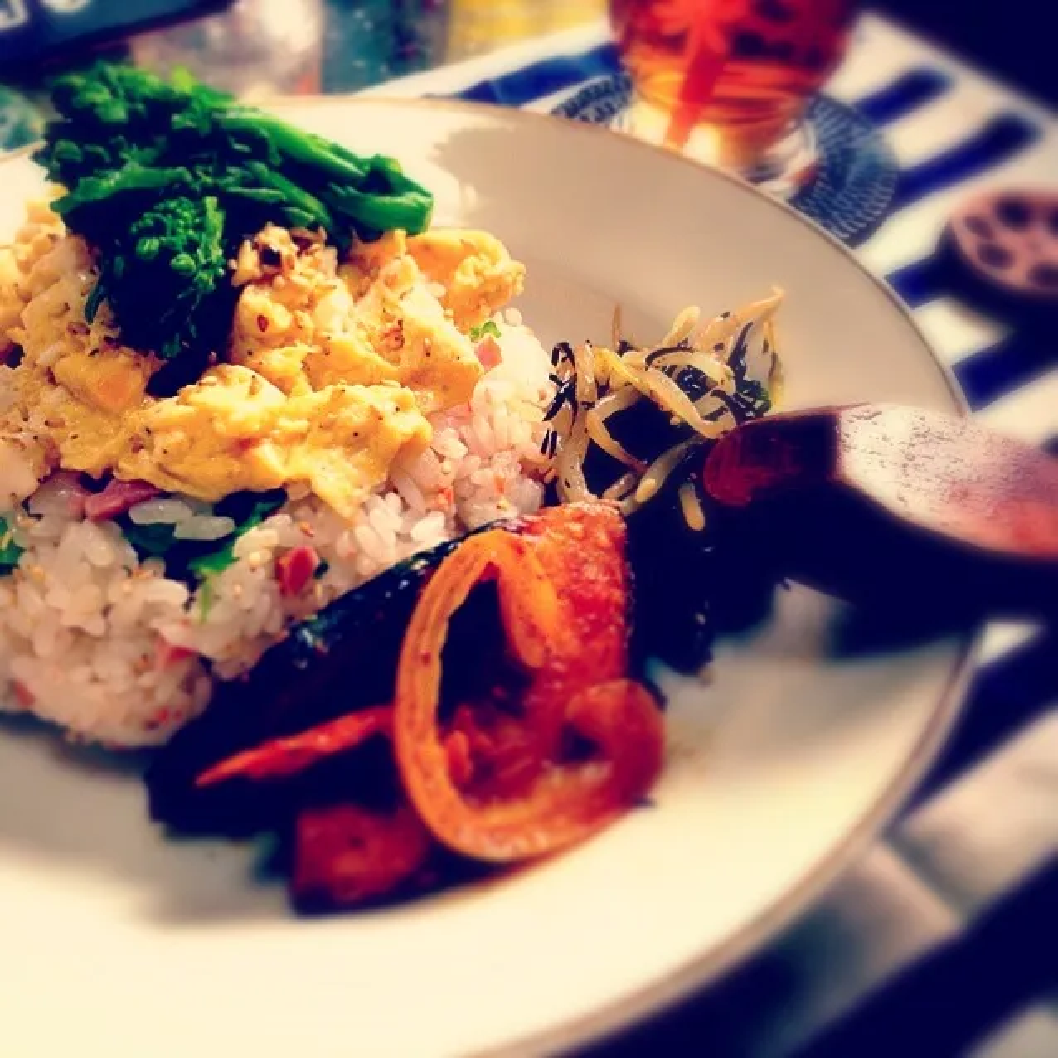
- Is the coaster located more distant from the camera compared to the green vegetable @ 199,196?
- Yes.
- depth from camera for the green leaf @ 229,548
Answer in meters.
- Around 0.320m.
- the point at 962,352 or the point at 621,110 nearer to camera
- The point at 962,352.
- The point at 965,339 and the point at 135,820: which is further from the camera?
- The point at 965,339.
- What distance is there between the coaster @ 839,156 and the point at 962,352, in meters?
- Around 0.077m.
